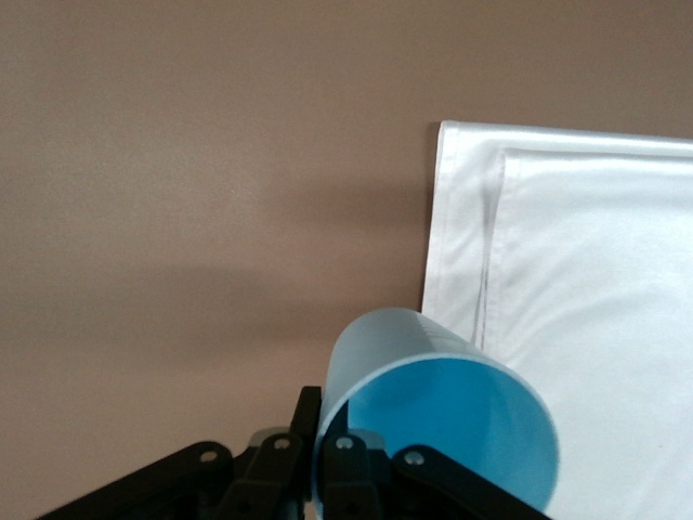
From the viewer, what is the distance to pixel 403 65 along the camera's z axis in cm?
28.6

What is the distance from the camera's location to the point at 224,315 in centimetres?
30.3

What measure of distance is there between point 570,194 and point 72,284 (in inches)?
14.20

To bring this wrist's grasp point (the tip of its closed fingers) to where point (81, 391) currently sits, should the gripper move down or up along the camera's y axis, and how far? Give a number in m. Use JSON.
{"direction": "down", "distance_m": 0.030}

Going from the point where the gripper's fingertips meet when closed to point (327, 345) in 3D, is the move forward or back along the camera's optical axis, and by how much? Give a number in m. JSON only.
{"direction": "forward", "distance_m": 0.148}

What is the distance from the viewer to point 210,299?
30.0 cm

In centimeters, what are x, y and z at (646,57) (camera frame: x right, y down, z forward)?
(21.2, -14.7, 29.7)

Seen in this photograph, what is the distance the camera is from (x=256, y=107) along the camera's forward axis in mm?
283

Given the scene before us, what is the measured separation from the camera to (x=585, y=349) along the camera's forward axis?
12.86 inches

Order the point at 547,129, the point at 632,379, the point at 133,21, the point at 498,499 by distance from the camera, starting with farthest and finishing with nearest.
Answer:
the point at 632,379, the point at 547,129, the point at 133,21, the point at 498,499

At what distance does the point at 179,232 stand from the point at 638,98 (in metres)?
0.342

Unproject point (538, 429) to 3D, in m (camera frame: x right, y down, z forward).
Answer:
(0.067, 0.058, 0.148)

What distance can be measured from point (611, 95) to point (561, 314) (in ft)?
0.535

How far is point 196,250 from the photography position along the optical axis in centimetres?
29.4

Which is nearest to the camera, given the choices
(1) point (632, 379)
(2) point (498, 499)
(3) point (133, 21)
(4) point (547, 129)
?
(2) point (498, 499)

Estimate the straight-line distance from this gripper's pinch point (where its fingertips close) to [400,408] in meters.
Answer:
0.058

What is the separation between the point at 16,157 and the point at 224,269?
153 mm

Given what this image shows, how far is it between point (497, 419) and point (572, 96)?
24.2 centimetres

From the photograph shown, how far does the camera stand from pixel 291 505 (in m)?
0.104

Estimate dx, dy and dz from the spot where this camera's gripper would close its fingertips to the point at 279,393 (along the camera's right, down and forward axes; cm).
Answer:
(-4.2, 3.5, 15.1)

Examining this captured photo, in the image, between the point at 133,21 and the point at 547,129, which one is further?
the point at 547,129

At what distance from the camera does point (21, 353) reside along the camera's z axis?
295 mm

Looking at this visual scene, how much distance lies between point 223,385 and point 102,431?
3.79 inches

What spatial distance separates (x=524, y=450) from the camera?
0.156m

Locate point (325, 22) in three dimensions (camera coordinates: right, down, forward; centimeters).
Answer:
(-1.6, -16.2, 27.9)

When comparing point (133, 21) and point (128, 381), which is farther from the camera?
point (128, 381)
